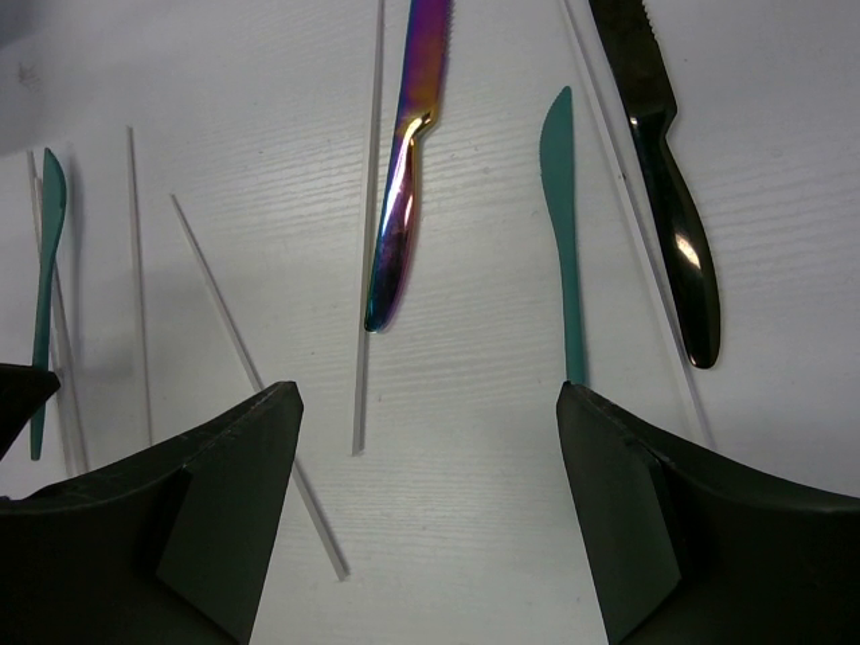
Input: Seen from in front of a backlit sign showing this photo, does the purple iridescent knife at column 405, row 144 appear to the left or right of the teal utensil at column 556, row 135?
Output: left
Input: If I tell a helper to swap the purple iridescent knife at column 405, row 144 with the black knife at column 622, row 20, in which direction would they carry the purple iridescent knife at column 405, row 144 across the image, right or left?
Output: right
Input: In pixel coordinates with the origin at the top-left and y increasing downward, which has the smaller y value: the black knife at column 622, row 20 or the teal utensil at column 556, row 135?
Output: the black knife
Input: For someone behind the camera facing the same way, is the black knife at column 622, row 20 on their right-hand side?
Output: yes
